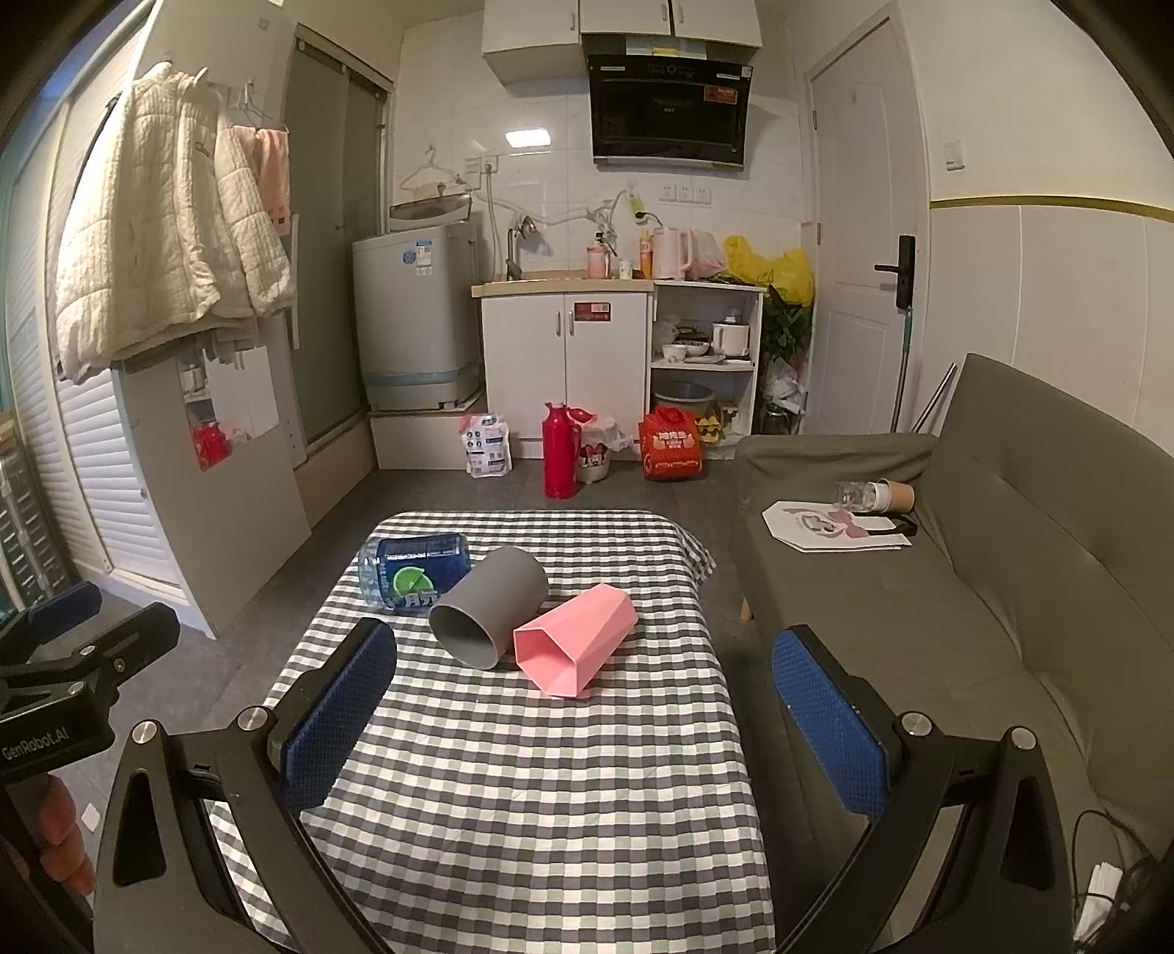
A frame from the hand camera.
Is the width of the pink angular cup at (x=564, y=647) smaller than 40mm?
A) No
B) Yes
A)
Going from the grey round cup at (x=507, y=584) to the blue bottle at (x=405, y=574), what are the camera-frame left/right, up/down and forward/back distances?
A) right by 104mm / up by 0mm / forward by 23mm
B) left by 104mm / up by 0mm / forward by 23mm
B)
